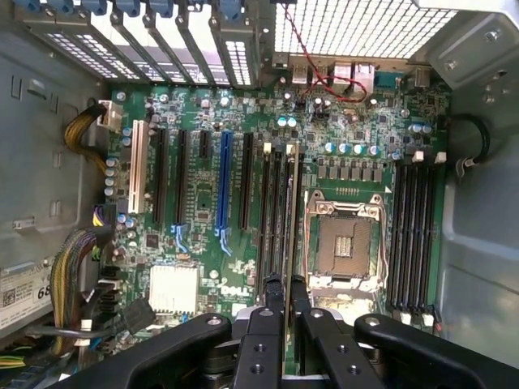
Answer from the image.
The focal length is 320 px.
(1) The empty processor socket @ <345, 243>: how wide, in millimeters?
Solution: Approx. 49 millimeters.
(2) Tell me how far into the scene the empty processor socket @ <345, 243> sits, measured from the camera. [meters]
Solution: Approx. 0.299 meters.
